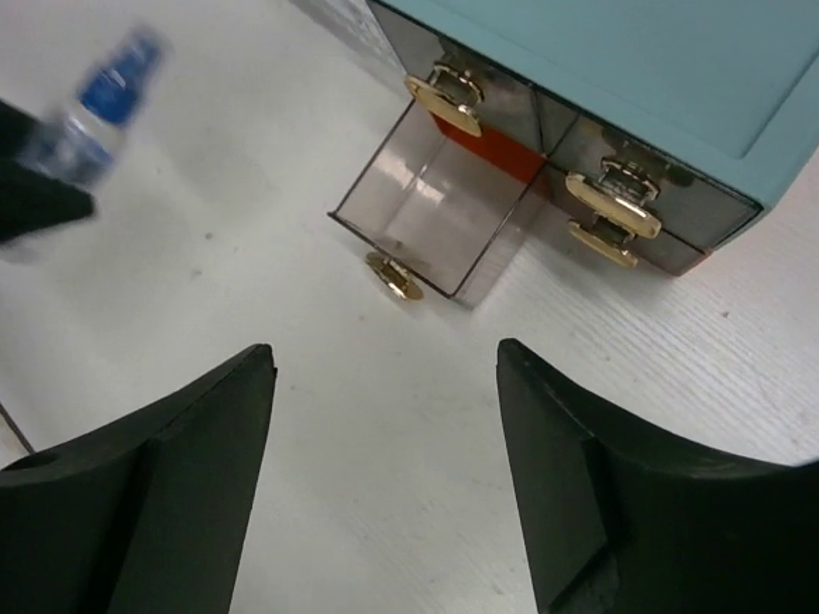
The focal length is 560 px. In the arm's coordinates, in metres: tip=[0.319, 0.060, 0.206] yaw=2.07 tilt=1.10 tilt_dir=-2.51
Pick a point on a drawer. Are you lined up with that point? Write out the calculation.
Drawer: at (444, 216)
Spot straight below the gripper: (477, 378)
Error right in the picture ≈ -0.016 m
Error up in the picture ≈ 0.099 m
Picture right, in the arm's axes = (cos(yaw), sin(yaw)) = (cos(2.07), sin(2.07)) = (-0.479, 0.878)
Picture up, in the arm's axes = (-sin(yaw), cos(yaw)) = (-0.878, -0.479)
Move = error right × picture right + error up × picture up = -0.016 × (-0.479, 0.878) + 0.099 × (-0.878, -0.479) = (-0.079, -0.061) m
Goal = tip + move = (0.319, 0.060) + (-0.079, -0.061) = (0.240, -0.001) m
Distance to move = √((-0.079)² + (-0.061)²) = 0.100 m
Lined up (within 0.02 m)? 0.100 ≥ 0.02, so no
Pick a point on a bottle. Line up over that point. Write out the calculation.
Bottle: at (74, 145)
Spot straight below the gripper: (477, 378)
Error right in the picture ≈ -0.157 m
Error up in the picture ≈ 0.101 m
Picture right, in the arm's axes = (cos(yaw), sin(yaw)) = (cos(2.07), sin(2.07)) = (-0.479, 0.878)
Picture up, in the arm's axes = (-sin(yaw), cos(yaw)) = (-0.878, -0.479)
Move = error right × picture right + error up × picture up = -0.157 × (-0.479, 0.878) + 0.101 × (-0.878, -0.479) = (-0.013, -0.186) m
Goal = tip + move = (0.319, 0.060) + (-0.013, -0.186) = (0.306, -0.126) m
Distance to move = √((-0.013)² + (-0.186)²) = 0.186 m
Lined up to begin with (within 0.02 m)? 0.186 ≥ 0.02, so no
